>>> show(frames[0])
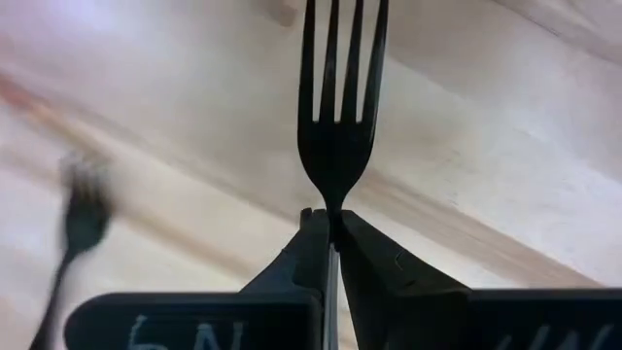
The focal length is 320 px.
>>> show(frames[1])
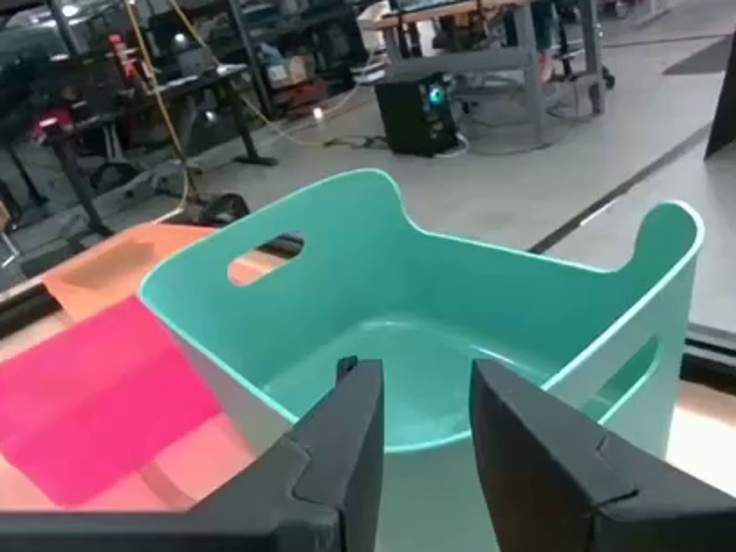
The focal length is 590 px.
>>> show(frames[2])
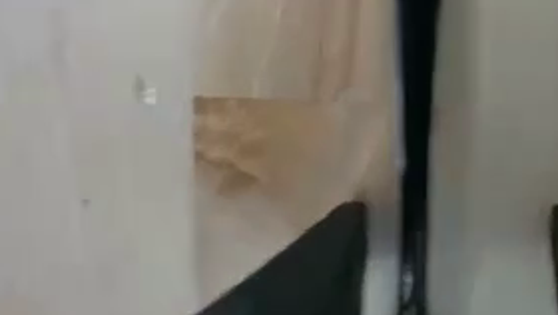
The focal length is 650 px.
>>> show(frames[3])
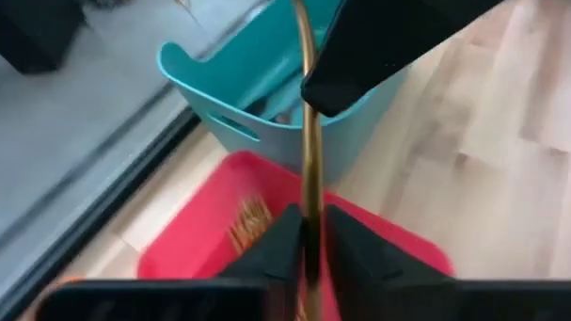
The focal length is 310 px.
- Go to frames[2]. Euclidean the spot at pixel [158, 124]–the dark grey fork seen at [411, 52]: 38 mm
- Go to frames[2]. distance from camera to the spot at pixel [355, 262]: 91 mm
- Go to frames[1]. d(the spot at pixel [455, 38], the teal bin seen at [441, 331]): 3219 mm
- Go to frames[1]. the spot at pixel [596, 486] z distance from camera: 63 mm
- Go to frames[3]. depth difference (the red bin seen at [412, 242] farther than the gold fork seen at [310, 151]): 102 mm
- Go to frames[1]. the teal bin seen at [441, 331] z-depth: 402 mm
